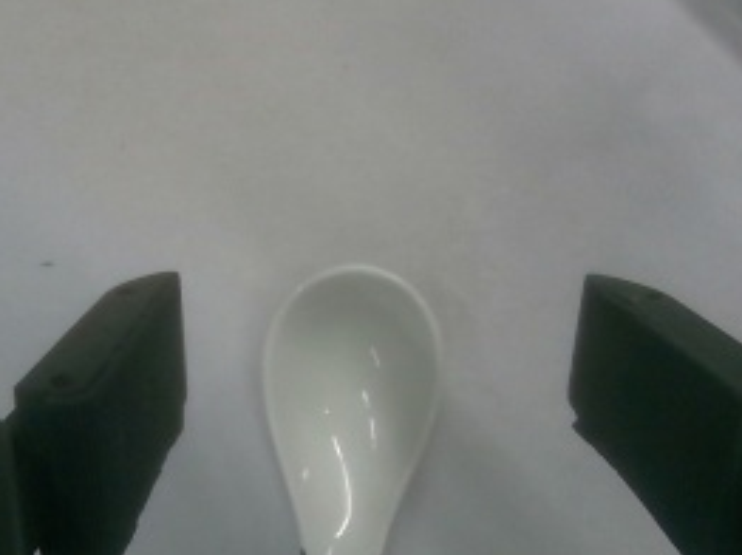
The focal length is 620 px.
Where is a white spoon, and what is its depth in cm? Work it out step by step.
Location: (352, 397)
Endpoints: (273, 436), (429, 436)
Apparent span = 429 - 273 = 156 px
True span: about 4.0 cm
Distance from the camera = focal length * true span / apparent span = 620 * 4.0 / 156 = 15.9 cm
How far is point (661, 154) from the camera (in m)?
0.172
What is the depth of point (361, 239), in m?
0.167
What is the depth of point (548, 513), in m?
0.157
